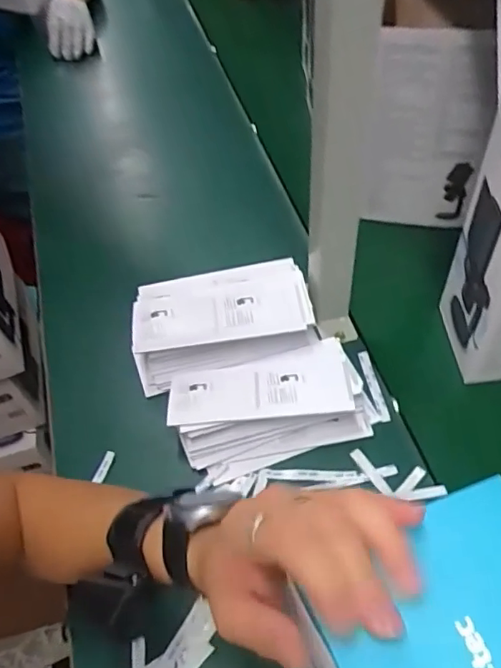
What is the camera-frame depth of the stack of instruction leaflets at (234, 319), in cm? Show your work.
Opposite edges: (132, 347), (309, 297)
Real span parallel to the image plane ~ 20.2 cm
Span in pixels = sqrt((309 - 132)**2 + (347 - 297)**2) = 184 px
Focal length ~ 560 px
Distance from the camera = focal length * real span / span in pixels = 560 * 20.2 / 184 = 61.5 cm
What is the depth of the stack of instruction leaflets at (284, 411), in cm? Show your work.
Opposite edges: (169, 425), (353, 368)
Real span parallel to the image plane ~ 19.3 cm
Span in pixels = sqrt((353 - 169)**2 + (425 - 368)**2) = 193 px
Distance from the camera = focal length * real span / span in pixels = 560 * 19.3 / 193 = 56.0 cm
